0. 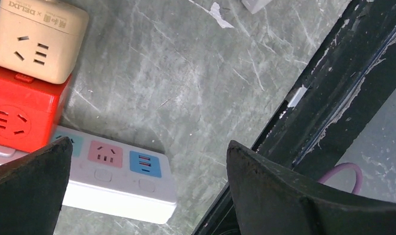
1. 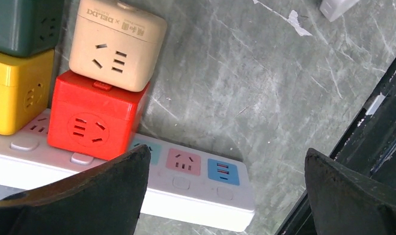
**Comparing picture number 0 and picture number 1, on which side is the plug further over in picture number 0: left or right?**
Left.

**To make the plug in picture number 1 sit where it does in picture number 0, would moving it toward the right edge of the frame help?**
No.

